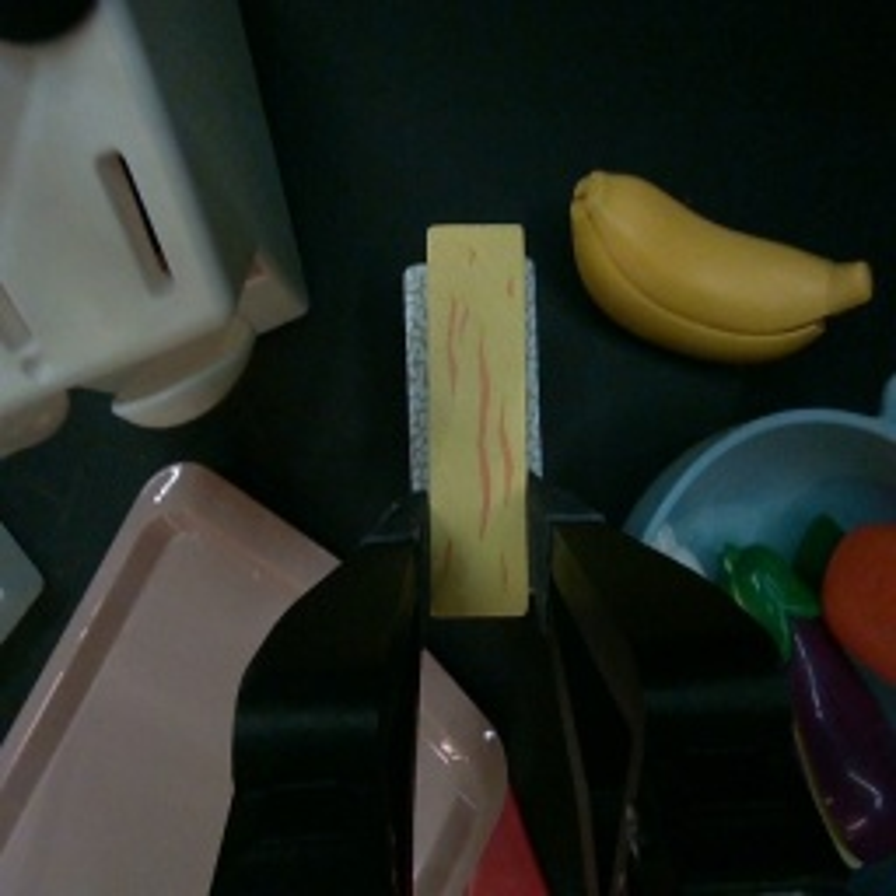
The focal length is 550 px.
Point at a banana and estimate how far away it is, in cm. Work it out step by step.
Pixel: (719, 264)
Endpoints: (573, 233), (825, 328)
Apparent size = √((825 - 573)² + (328 - 233)²) = 269 px
Real size ≈ 8.3 cm
Depth = focal length × real size / apparent size = 550 × 8.3 / 269 = 17.0 cm
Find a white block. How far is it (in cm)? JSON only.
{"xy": [124, 194], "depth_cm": 8.2}
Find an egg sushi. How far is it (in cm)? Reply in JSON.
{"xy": [474, 369], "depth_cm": 12.6}
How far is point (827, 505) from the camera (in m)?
0.183
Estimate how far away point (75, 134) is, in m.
0.078
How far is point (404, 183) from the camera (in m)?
0.190
